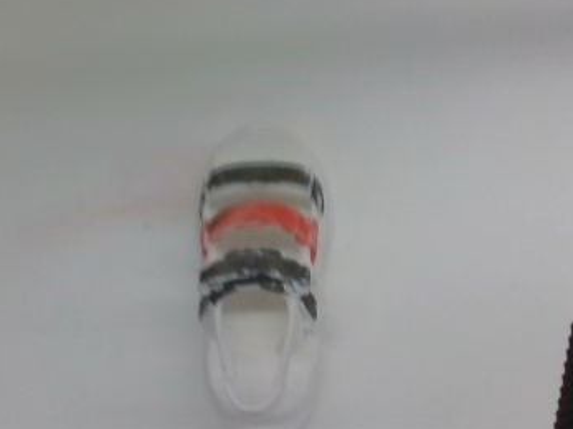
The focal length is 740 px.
How far should I advance the hand so its fingertips are level with the shoe @ (260, 284) (cm)? A rough figure will do. Answer: 15
